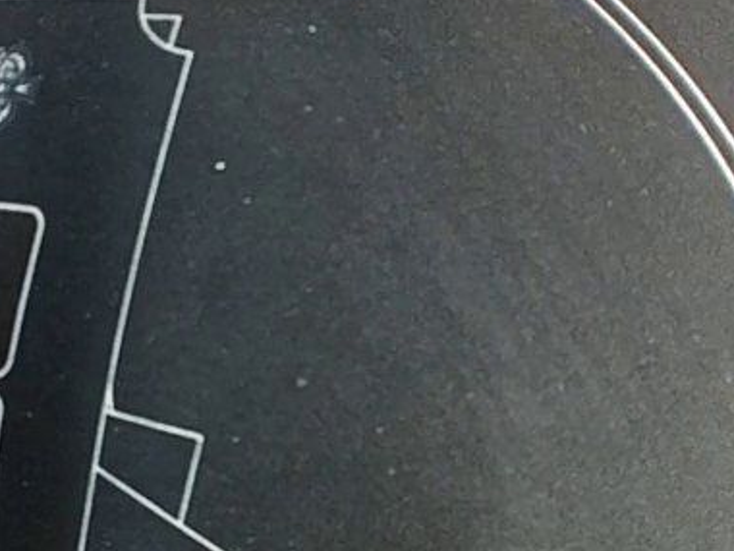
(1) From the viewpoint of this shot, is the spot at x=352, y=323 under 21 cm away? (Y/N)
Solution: Y
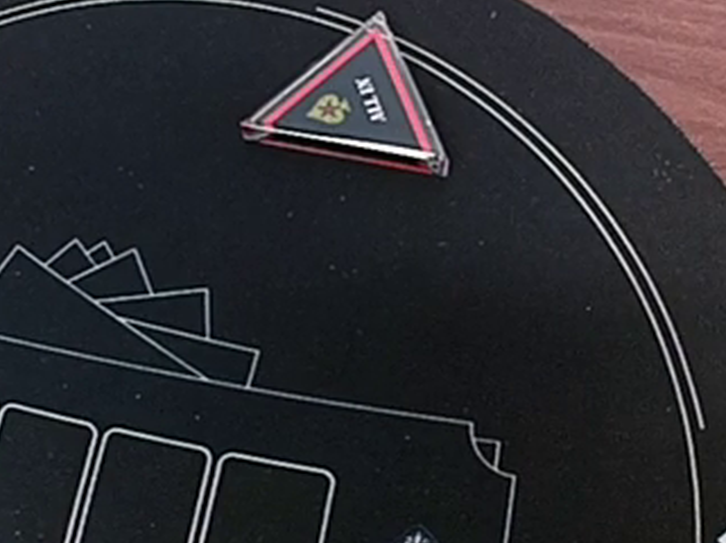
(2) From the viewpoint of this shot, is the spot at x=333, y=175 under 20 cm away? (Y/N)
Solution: N
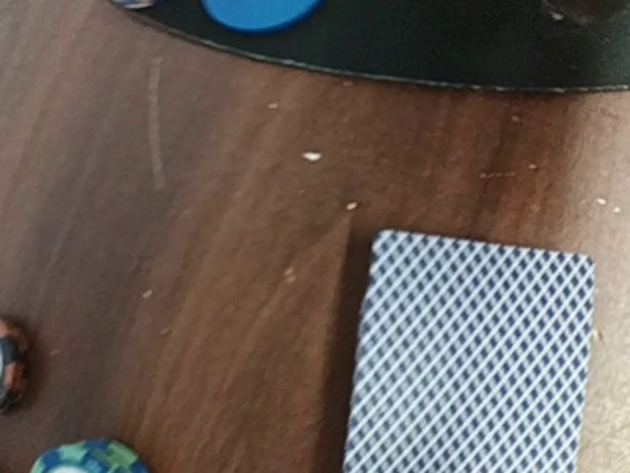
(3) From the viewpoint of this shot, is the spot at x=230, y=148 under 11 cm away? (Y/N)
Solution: N
